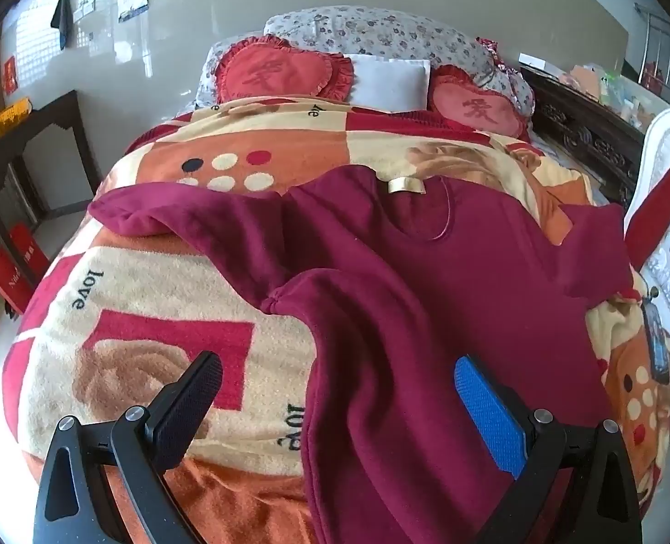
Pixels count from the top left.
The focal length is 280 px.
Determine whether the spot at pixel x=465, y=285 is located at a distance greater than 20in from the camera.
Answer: Nope
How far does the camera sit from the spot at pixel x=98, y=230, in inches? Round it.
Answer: 11in
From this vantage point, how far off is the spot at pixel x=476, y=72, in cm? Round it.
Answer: 80cm
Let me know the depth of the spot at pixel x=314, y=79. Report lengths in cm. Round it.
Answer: 68cm
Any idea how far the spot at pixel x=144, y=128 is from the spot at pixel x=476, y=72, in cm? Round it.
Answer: 158cm
